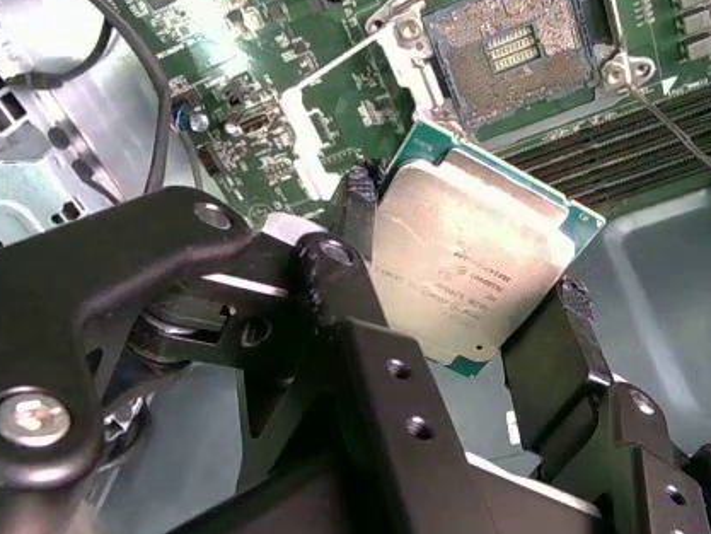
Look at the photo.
The cpu at (478, 241) is how far from the camera? Reply in plain English.
From the viewpoint of this photo, the cpu at (478, 241) is 141 mm away.
Quick one: depth of the thin metal locking lever at (689, 144)? Reply in plain English.
The distance between the lens and the thin metal locking lever at (689, 144) is 279 mm.
Give the depth of the surface at (411, 101) relative to the camera. Reply in plain English.
Measured from the camera, the surface at (411, 101) is 287 mm away.
Tell me the distance from the viewpoint to the surface at (205, 173). Reply in plain English.
The surface at (205, 173) has a depth from the camera of 330 mm.
